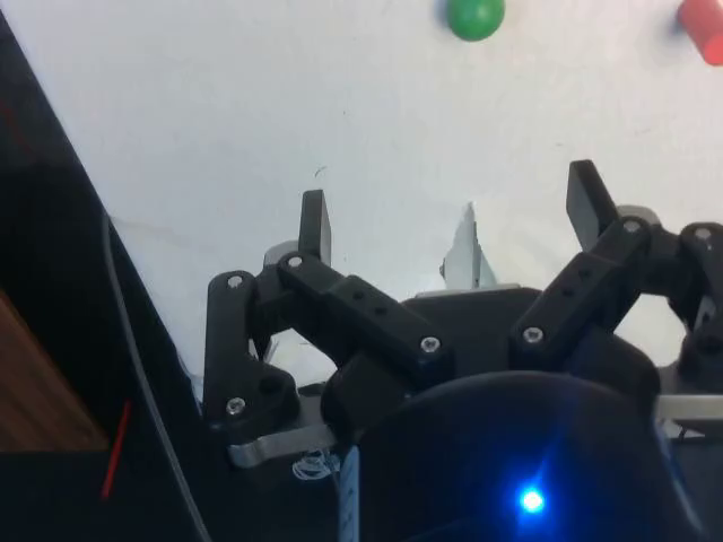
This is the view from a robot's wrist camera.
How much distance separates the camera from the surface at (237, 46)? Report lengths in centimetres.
56.6 cm.

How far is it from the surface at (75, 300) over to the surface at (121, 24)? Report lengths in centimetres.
78.3 cm.

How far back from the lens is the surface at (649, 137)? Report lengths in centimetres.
62.9 cm.

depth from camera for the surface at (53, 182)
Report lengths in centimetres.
126.6 cm.

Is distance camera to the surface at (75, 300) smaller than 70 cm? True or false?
False.

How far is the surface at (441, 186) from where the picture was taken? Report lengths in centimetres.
67.4 cm.

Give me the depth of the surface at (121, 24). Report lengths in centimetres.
55.3 cm.

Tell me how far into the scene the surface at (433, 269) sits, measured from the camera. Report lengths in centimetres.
76.4 cm.

